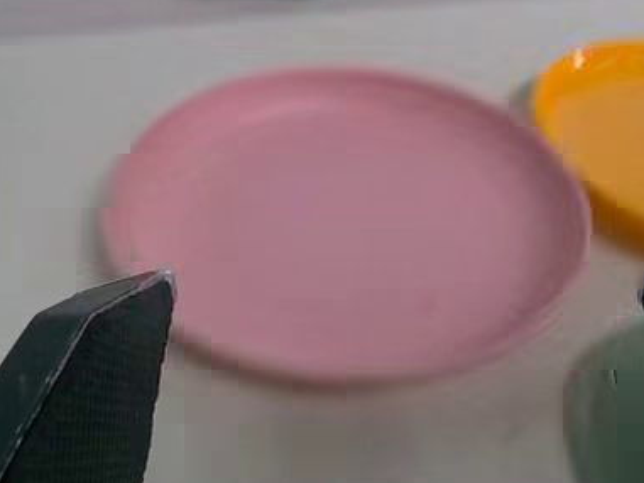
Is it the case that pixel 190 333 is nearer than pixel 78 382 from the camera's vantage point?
No

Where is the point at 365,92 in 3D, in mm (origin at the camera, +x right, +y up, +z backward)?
(23, 79, -351)

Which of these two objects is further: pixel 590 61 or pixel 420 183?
pixel 590 61

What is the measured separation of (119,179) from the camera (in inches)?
10.74

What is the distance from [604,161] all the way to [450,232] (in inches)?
3.83

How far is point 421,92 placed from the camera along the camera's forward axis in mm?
349

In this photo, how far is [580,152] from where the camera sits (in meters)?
0.32

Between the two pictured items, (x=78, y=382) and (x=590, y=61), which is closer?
(x=78, y=382)

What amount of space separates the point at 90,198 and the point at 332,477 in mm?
168

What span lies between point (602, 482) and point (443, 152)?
17.0 centimetres

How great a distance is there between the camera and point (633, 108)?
353 millimetres

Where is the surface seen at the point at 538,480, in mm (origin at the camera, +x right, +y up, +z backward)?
(65, -72, -196)

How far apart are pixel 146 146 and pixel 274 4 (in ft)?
0.71

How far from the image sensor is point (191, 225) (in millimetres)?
271

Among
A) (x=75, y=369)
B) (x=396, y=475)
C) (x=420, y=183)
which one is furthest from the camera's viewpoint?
(x=420, y=183)

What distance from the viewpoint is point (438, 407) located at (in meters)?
0.21

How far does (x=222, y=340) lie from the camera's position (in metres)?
0.23

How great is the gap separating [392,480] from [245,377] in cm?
5.9

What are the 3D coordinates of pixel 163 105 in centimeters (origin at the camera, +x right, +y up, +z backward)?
(-8.3, 7.2, -35.4)

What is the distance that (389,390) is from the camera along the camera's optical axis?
22.0 cm

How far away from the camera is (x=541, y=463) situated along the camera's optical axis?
0.658 feet

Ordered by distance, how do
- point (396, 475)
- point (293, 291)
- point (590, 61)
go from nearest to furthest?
point (396, 475) < point (293, 291) < point (590, 61)

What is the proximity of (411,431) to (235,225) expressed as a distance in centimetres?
11.3
